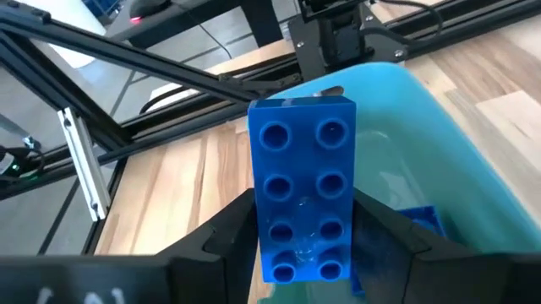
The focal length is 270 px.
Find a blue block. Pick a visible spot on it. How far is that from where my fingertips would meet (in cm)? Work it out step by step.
Where the fingertips would meet: pixel (300, 200), depth ≈ 10.9 cm
Blue block: pixel (302, 200), depth ≈ 8.8 cm
Forward = object depth − fingertip depth = 8.8 − 10.9 = -2.1 cm
Right of the fingertips ≈ -0.2 cm
Down from the fingertips ≈ -0.4 cm
Straight-line distance = √(forward² + right² + down²) = √((-2.1)² + (-0.2)² + (-0.4)²) = 2.1 cm
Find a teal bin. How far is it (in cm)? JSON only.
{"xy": [439, 127], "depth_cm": 18.4}
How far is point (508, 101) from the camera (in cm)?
26.5
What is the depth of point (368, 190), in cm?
25.4
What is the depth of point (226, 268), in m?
0.061
